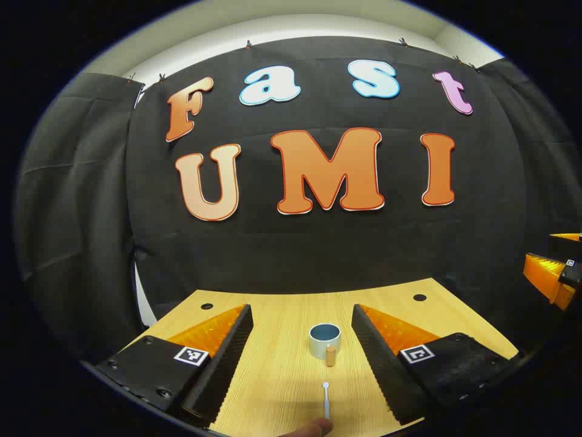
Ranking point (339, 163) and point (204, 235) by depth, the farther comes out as point (204, 235).
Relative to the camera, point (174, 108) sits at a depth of 64.6 cm.
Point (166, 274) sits 73.5 cm from the camera.
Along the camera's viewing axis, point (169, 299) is 73.4 cm out.
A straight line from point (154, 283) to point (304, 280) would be 69.2 cm long.
